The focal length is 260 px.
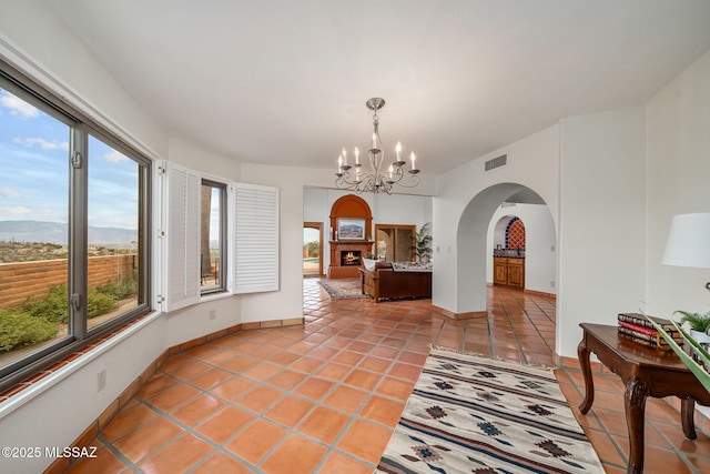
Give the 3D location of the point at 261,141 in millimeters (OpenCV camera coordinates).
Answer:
(-1102, -1122, 3059)

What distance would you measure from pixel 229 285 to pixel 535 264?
22.3 ft

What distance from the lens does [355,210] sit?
387 inches

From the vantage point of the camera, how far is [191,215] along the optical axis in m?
2.97

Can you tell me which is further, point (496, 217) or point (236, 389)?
point (496, 217)

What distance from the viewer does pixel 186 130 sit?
2.74 m

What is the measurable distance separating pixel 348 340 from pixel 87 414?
7.83ft

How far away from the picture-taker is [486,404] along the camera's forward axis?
2045 mm

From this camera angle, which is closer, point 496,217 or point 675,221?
point 675,221

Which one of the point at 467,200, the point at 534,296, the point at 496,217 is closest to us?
the point at 467,200

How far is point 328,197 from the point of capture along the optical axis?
966cm

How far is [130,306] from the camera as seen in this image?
235 cm

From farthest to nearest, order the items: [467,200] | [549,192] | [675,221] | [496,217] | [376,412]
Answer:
[496,217], [467,200], [549,192], [376,412], [675,221]

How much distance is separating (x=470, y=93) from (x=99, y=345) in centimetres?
325

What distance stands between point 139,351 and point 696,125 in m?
4.63

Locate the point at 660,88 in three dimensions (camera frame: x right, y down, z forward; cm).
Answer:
(243, -118, 207)

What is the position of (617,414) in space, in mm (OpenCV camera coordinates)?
(1934, 1308, 1918)

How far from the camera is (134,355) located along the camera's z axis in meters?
2.20

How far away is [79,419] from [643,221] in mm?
4498

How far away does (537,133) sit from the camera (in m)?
2.86

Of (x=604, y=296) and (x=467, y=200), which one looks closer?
(x=604, y=296)

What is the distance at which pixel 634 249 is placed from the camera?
92.9 inches

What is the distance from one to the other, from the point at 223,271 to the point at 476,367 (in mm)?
3318
